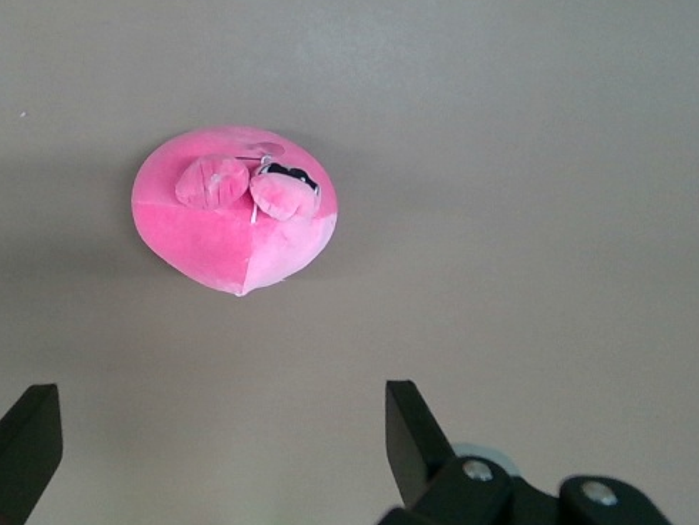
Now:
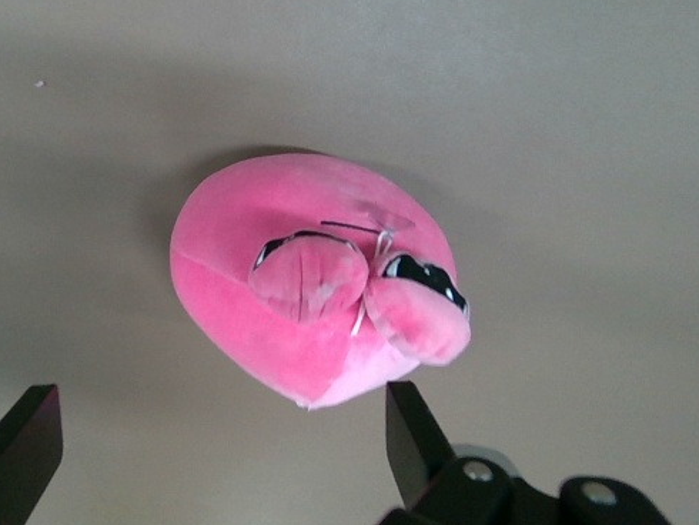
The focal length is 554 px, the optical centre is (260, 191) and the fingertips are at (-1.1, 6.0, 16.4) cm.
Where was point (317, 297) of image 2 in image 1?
[212, 183]
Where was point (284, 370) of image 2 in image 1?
[217, 262]
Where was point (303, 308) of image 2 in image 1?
[206, 194]
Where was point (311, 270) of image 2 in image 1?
[207, 170]
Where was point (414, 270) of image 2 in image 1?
[279, 169]
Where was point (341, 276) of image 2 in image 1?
[225, 169]
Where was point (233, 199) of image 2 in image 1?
[165, 157]
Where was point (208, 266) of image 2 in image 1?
[155, 202]
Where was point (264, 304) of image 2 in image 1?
[189, 207]
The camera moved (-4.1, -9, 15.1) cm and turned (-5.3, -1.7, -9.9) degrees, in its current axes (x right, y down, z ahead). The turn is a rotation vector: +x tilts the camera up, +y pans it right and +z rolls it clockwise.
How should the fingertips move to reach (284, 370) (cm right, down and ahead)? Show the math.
In image 1: (217, 262)
Lens distortion: small
Corrected for the turn = (217, 262) rotated by (5.3, 1.7, 9.9) degrees = (227, 204)
Disparity in y = 204 - 370 = -166 px
Pixels from centre = 204 - 191 = 13 px
Depth = (focal length × move down - pixels from centre × move ahead) / disparity = (554 × (-9) - 13 × 15.1) / (-166) = (-4986 - 196.3) / (-166) = -5182.3 / (-166) = 31.2 cm
Right of the camera = (x - centre x) × depth / focal length = (284 - 260) × 31.2 / 554 = 1.4 cm
Down from the camera = (y - centre y) × depth / focal length = (370 - 191) × 31.2 / 554 = 10.1 cm
Offset = (right, down, depth) - fingertips = (1.4, 10.1, 31.2) - (-1.1, 6.0, 16.4) = (2.5, 4.1, 14.8) cm
Between the fingers? no
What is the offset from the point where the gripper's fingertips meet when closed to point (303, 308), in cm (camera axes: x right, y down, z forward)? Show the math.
In image 1: (206, 194)
Lens distortion: small
Corrected for the turn = (206, 194) rotated by (5.3, 1.7, 9.9) degrees = (227, 135)
Disparity in y = 135 - 308 = -173 px
Pixels from centre = 135 - 191 = -56 px
Depth = (focal length × move down - pixels from centre × move ahead) / disparity = (554 × (-9) - (-56) × 15.1) / (-173) = (-4986 - (-845.6)) / (-173) = -4140.4 / (-173) = 23.9 cm
Right of the camera = (x - centre x) × depth / focal length = (303 - 260) × 23.9 / 554 = 1.9 cm
Down from the camera = (y - centre y) × depth / focal length = (308 - 191) × 23.9 / 554 = 5.0 cm
Offset = (right, down, depth) - fingertips = (1.9, 5.0, 23.9) - (-1.1, 6.0, 16.4) = (3.0, -1.0, 7.5) cm
Between the fingers? no
